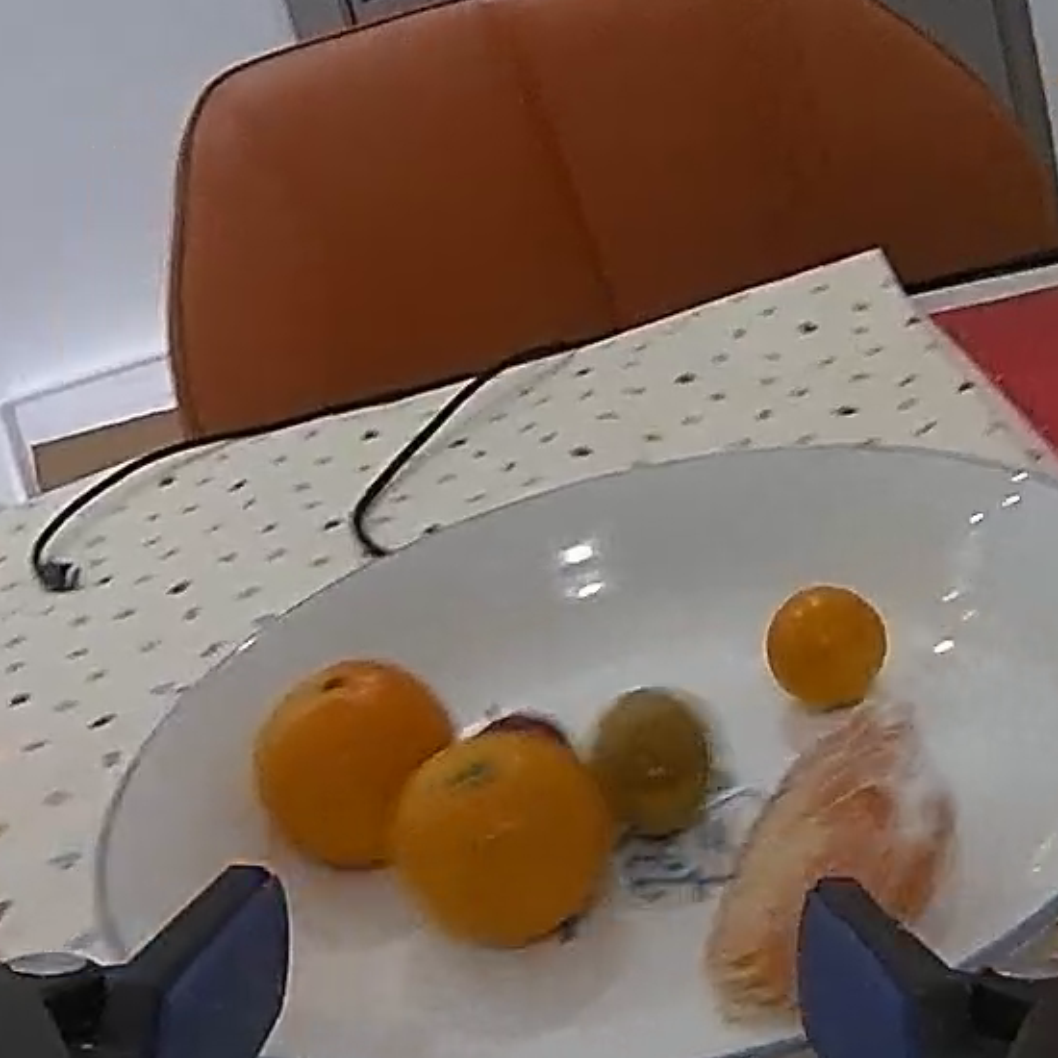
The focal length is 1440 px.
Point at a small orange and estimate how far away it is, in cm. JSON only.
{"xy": [351, 731], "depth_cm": 27.5}
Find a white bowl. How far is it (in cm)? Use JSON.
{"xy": [1045, 645], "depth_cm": 26.3}
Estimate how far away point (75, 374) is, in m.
1.785
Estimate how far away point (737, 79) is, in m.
0.733
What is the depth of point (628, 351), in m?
0.553
